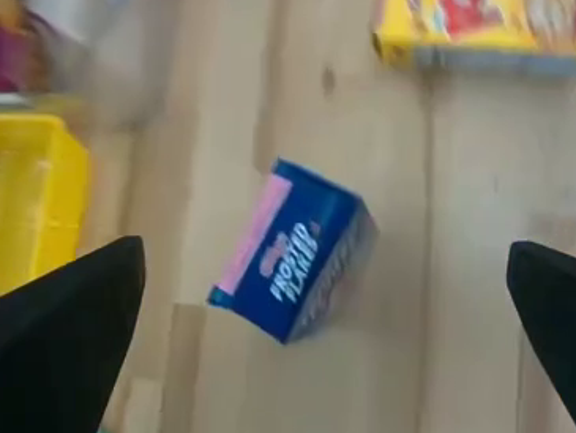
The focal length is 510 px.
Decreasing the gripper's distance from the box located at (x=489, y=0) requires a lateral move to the right.
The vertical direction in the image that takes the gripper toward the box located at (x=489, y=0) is up.
